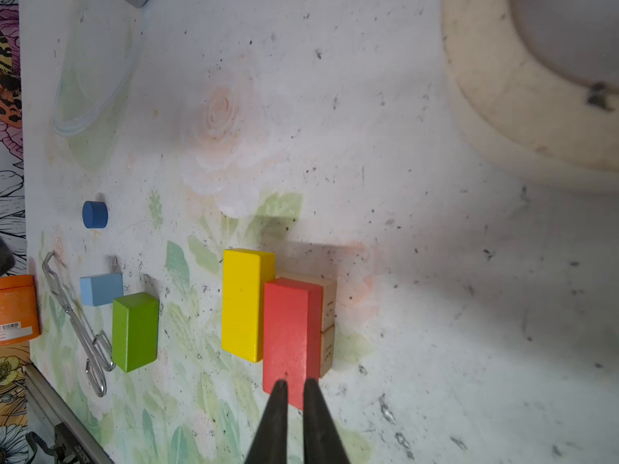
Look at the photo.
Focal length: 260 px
1. does the yellow bar at pixel [248, 266] fall within 5 cm of gripper tips
Reply YES or NO.
NO
2. how much further forward from the jaw tips to the light blue cube at pixel [101, 289]
In centimetres, please. Digits only.
17.1
3. Tell me the sideways distance I'd have to cover to line up with the light blue cube at pixel [101, 289]. In centimetres, please. Digits only. Use signs: + is right.
-20.4
4. Give me the side offset to the dark blue cylinder at pixel [93, 208], measured from the fingertips. In centimetres, please. Digits only. Use signs: + is right.
-22.7
5. If the gripper moves 9.7 cm in the direction it points, is it still short of the dark blue cylinder at pixel [93, 208], or not? Reply YES or NO.
YES
6. The red bar at pixel [292, 323] — how far ahead of the fingertips along the approach axis? In centimetres, please. Digits only.
4.3
